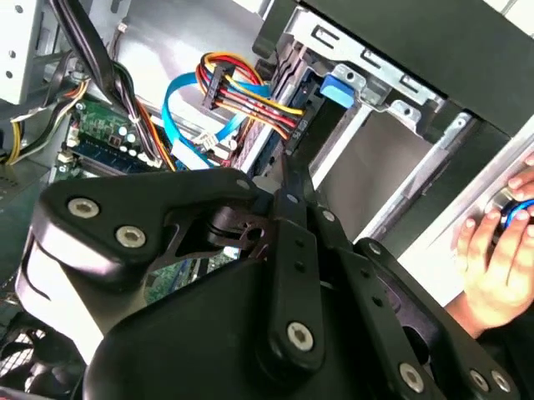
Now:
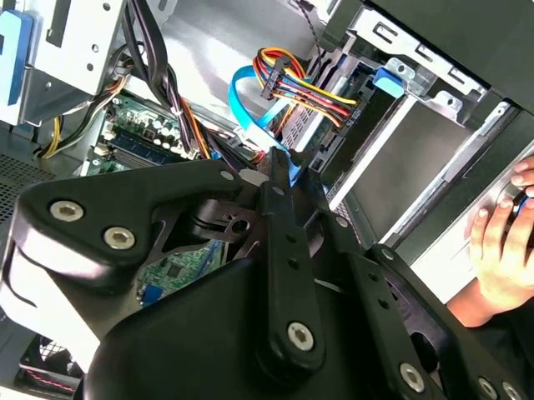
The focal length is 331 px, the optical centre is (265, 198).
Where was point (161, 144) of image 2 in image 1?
[127, 151]
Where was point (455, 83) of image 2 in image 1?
[409, 92]
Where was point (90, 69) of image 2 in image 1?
[9, 76]
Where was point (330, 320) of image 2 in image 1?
on the gripper
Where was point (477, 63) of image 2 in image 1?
[430, 71]
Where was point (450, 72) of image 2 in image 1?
[402, 80]
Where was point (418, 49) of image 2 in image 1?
[363, 55]
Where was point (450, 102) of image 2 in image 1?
[407, 112]
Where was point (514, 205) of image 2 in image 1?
[501, 216]
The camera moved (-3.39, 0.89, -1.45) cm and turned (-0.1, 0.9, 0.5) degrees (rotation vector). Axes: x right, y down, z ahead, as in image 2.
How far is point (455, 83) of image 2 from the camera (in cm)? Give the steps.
Match in image 1: (409, 92)
Lens distortion: small
Without the rotation = (409, 92) rotated by (0.1, -0.9, -0.5) degrees = (402, 91)
Disparity in x = 402 − 455 = -53 px
Pixels from centre = 402 − 265 = 137 px
Depth = (focal length × move right − pixels from centre × move ahead) / disparity = (331 × (-3.39) − 137 × (-1.45)) / (-53) = (-1122.09 − (-198.65)) / (-53) = -923.44 / (-53) = 17.4 cm
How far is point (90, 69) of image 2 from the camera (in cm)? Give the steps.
Match in image 1: (9, 76)
Lens distortion: small
Without the rotation = (9, 76) rotated by (0.1, -0.9, -0.5) degrees = (-1, 76)
Disparity in x = -1 − 90 = -91 px
Pixels from centre = -1 − 265 = -266 px
Depth = (focal length × move right − pixels from centre × move ahead) / disparity = (331 × (-3.39) − (-266) × (-1.45)) / (-91) = (-1122.09 − 385.7) / (-91) = -1507.79 / (-91) = 16.6 cm
